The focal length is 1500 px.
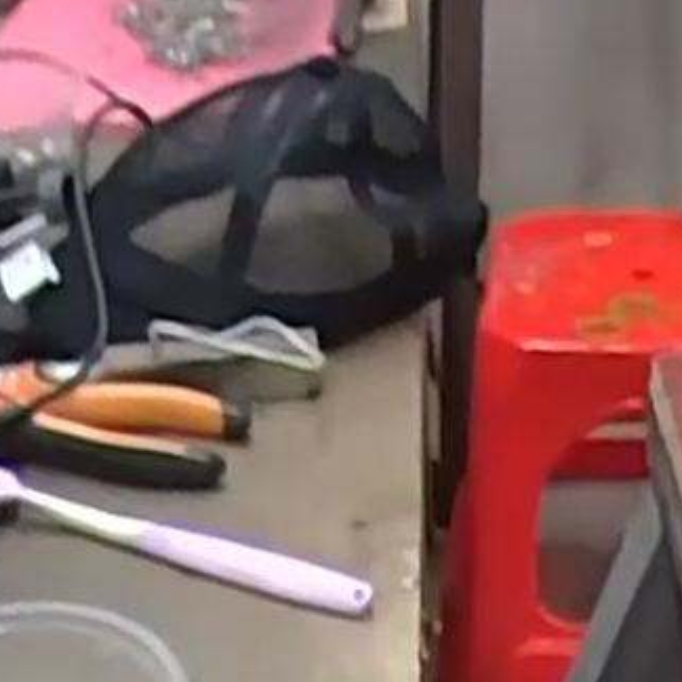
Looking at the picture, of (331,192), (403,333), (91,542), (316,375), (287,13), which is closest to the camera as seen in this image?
(91,542)

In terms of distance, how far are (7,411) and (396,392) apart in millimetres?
174

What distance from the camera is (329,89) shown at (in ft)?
2.433

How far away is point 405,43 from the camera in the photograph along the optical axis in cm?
122.6

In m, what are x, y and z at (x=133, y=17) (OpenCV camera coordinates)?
(-0.166, -0.258, 1.208)

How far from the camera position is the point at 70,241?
73.0 cm

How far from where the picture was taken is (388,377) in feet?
2.266

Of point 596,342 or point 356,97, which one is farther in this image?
point 596,342

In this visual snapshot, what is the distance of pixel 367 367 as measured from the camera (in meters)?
0.695

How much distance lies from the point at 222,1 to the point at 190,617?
73.0 centimetres

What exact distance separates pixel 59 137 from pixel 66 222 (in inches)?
7.35

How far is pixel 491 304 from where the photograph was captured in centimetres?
132.5

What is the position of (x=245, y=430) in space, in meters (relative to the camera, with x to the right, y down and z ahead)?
(-0.041, 0.039, 0.641)

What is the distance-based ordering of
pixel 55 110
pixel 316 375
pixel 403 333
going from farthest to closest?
pixel 55 110 > pixel 403 333 > pixel 316 375

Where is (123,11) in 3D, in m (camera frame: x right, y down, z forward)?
(-0.175, -0.264, 1.216)

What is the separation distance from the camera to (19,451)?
0.625 m

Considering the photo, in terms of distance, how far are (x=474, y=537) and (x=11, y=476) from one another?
0.819 meters

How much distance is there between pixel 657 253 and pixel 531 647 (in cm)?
37.8

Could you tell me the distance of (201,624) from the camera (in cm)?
54.7

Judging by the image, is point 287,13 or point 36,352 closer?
point 36,352

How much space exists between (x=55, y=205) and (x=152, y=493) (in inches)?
7.85

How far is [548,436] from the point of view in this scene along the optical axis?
4.396 ft

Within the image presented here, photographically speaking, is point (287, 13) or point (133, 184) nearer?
point (133, 184)
